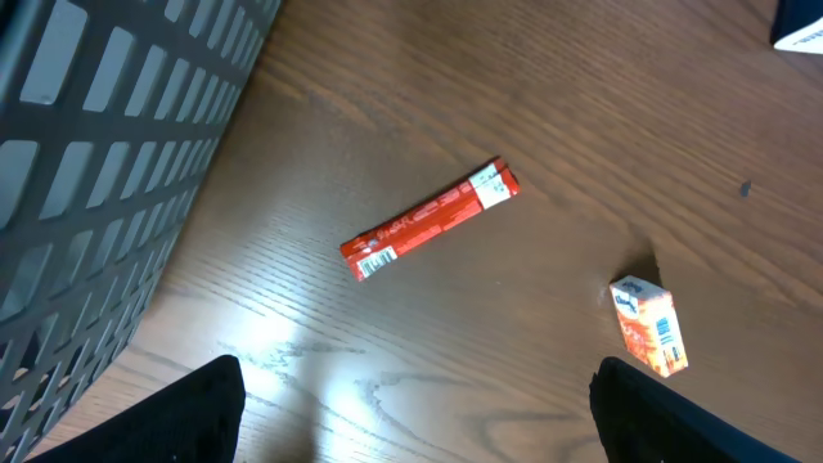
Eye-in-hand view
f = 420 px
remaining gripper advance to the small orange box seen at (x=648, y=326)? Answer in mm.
Around 205 mm to go.
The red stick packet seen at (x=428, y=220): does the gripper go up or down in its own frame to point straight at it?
To aim directly at the red stick packet seen at (x=428, y=220), the end effector must shift, in its own frame, down.
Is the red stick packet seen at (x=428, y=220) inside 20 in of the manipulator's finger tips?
yes
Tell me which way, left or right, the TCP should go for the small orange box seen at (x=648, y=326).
Looks like right.
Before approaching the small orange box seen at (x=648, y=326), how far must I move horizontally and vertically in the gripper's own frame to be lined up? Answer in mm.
It's 195 mm right and 150 mm down in the gripper's frame.
